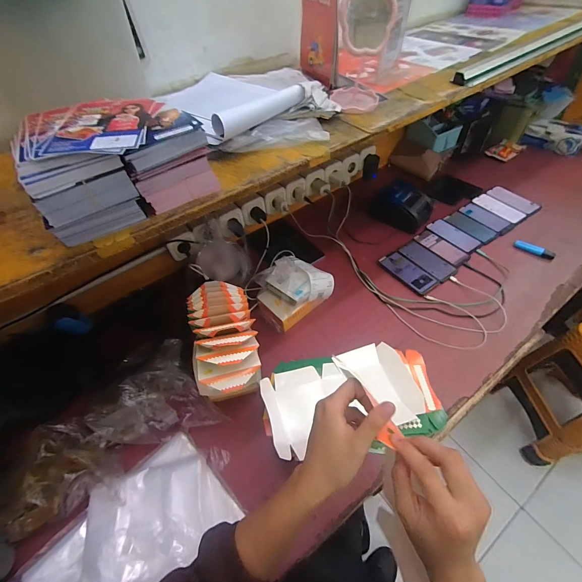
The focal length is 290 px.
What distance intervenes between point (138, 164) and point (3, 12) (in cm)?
28.0

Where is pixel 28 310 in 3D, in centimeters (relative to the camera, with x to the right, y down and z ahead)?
(-68.0, 5.2, 76.1)

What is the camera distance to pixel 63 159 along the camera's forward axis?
0.328 m

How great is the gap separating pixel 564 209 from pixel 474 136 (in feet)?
1.492

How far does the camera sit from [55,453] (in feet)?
1.889

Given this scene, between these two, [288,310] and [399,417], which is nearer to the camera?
[399,417]

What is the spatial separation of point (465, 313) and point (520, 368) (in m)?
0.775

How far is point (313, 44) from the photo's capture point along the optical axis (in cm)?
68.9

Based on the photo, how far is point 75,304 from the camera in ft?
2.717

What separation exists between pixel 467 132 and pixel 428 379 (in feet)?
3.670

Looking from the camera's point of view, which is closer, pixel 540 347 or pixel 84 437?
pixel 84 437

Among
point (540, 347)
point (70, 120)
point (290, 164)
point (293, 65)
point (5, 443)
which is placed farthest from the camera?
point (540, 347)

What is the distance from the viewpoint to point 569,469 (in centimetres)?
132.5

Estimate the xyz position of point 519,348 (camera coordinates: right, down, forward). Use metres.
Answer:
(0.544, 0.136, 0.698)

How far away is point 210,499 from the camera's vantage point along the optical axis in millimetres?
544

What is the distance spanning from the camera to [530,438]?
1.248 m

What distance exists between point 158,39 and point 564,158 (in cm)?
155.2

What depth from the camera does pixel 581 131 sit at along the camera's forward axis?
118.4 centimetres

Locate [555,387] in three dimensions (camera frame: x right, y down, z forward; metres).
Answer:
(1.337, 0.486, 1.486)

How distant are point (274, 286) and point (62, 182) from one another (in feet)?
1.601

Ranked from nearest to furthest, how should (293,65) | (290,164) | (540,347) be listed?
(290,164) → (293,65) → (540,347)

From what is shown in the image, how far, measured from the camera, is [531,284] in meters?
0.834

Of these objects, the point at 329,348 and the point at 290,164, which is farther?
the point at 329,348
